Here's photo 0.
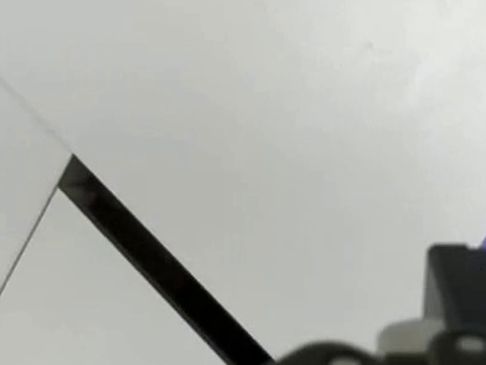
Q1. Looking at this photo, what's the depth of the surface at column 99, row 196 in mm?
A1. 441

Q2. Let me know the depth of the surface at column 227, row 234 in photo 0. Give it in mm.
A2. 396

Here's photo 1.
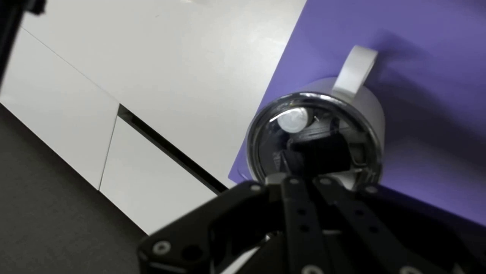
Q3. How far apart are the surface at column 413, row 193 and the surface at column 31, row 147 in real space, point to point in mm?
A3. 595

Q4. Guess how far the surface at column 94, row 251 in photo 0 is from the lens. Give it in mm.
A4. 440

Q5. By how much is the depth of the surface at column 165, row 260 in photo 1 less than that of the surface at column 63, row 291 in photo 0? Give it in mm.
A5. 373

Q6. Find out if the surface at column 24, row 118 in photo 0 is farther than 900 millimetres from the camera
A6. No

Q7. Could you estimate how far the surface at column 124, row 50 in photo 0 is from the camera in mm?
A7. 419

